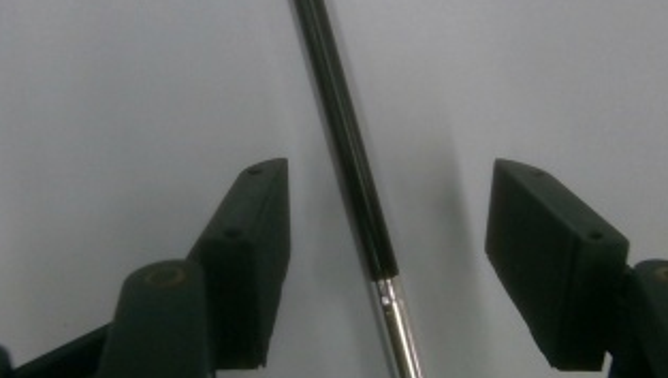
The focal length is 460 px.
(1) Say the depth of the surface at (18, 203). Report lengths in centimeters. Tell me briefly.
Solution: The surface at (18, 203) lies at roughly 12.2 cm from the camera.
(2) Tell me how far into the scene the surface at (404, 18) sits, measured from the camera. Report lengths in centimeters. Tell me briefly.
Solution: From where the picture was taken, the surface at (404, 18) is about 12.1 cm away.
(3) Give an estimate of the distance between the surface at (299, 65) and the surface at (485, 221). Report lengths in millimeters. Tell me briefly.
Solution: The distance of the surface at (299, 65) from the surface at (485, 221) is about 66 mm.
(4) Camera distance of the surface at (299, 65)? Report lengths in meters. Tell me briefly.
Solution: Along the camera's viewing axis, the surface at (299, 65) is 0.121 m out.
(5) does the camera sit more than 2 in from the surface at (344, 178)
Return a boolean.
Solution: true
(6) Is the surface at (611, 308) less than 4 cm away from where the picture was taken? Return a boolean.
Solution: false
